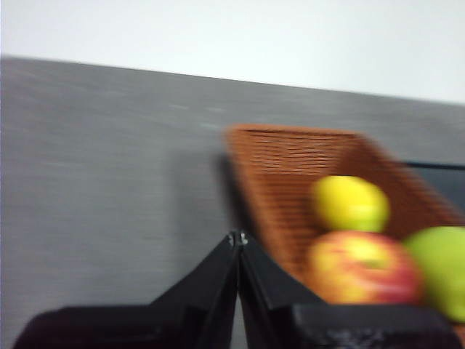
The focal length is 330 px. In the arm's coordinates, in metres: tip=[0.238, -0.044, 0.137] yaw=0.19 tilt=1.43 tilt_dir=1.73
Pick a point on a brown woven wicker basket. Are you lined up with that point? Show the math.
Brown woven wicker basket: at (278, 160)
Spot straight below the gripper: below the picture
Gap right in the picture ≈ 0.071 m
Gap up in the picture ≈ 0.283 m
Picture right, in the arm's axes = (cos(yaw), sin(yaw)) = (cos(0.19), sin(0.19)) = (0.982, 0.189)
Picture up, in the arm's axes = (-sin(yaw), cos(yaw)) = (-0.189, 0.982)
Move = gap right * picture right + gap up * picture up = 0.071 * (0.982, 0.189) + 0.283 * (-0.189, 0.982) = (0.016, 0.291) m
Target = tip + move = (0.238, -0.044) + (0.016, 0.291) = (0.254, 0.247) m
Length of the move = sqrt(0.016^2 + 0.291^2) = 0.291 m
Lined up (within 0.02 m)? 0.291 >= 0.02, so no
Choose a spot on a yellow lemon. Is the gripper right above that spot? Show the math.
Yellow lemon: at (349, 203)
Spot straight below the gripper: below the picture
Gap right in the picture ≈ 0.114 m
Gap up in the picture ≈ 0.153 m
Picture right, in the arm's axes = (cos(yaw), sin(yaw)) = (cos(0.19), sin(0.19)) = (0.982, 0.189)
Picture up, in the arm's axes = (-sin(yaw), cos(yaw)) = (-0.189, 0.982)
Move = gap right * picture right + gap up * picture up = 0.114 * (0.982, 0.189) + 0.153 * (-0.189, 0.982) = (0.083, 0.172) m
Target = tip + move = (0.238, -0.044) + (0.083, 0.172) = (0.321, 0.128) m
Length of the move = sqrt(0.083^2 + 0.172^2) = 0.191 m
Lined up (within 0.02 m)? 0.191 >= 0.02, so no
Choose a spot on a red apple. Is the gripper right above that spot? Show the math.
Red apple: at (354, 267)
Spot straight below the gripper: below the picture
Gap right in the picture ≈ 0.085 m
Gap up in the picture ≈ 0.063 m
Picture right, in the arm's axes = (cos(yaw), sin(yaw)) = (cos(0.19), sin(0.19)) = (0.982, 0.189)
Picture up, in the arm's axes = (-sin(yaw), cos(yaw)) = (-0.189, 0.982)
Move = gap right * picture right + gap up * picture up = 0.085 * (0.982, 0.189) + 0.063 * (-0.189, 0.982) = (0.072, 0.078) m
Target = tip + move = (0.238, -0.044) + (0.072, 0.078) = (0.310, 0.034) m
Length of the move = sqrt(0.072^2 + 0.078^2) = 0.106 m
Lined up (within 0.02 m)? 0.106 >= 0.02, so no
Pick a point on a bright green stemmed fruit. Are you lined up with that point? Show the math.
Bright green stemmed fruit: at (437, 247)
Spot straight below the gripper: below the picture
Gap right in the picture ≈ 0.159 m
Gap up in the picture ≈ 0.094 m
Picture right, in the arm's axes = (cos(yaw), sin(yaw)) = (cos(0.19), sin(0.19)) = (0.982, 0.189)
Picture up, in the arm's axes = (-sin(yaw), cos(yaw)) = (-0.189, 0.982)
Move = gap right * picture right + gap up * picture up = 0.159 * (0.982, 0.189) + 0.094 * (-0.189, 0.982) = (0.138, 0.122) m
Target = tip + move = (0.238, -0.044) + (0.138, 0.122) = (0.376, 0.078) m
Length of the move = sqrt(0.138^2 + 0.122^2) = 0.184 m
Lined up (within 0.02 m)? 0.184 >= 0.02, so no
